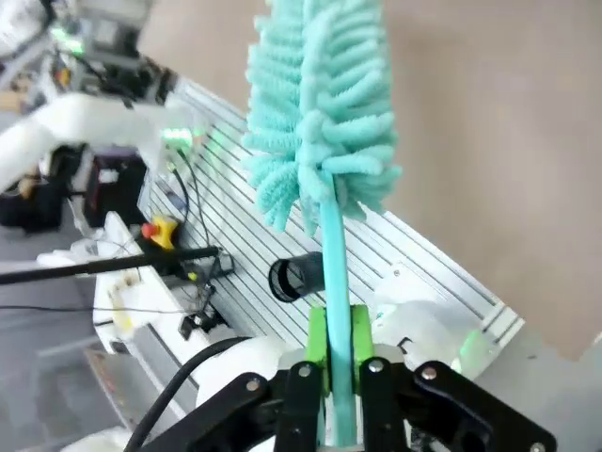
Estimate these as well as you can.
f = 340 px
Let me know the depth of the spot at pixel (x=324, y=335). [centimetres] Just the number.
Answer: 13
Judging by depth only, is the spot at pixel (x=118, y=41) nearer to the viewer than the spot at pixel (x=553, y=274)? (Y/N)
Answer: N
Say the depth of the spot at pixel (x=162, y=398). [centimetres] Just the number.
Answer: 38
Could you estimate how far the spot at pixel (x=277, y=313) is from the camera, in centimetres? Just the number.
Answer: 71
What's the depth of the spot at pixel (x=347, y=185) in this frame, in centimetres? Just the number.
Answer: 15
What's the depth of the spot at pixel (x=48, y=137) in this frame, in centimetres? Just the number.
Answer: 58
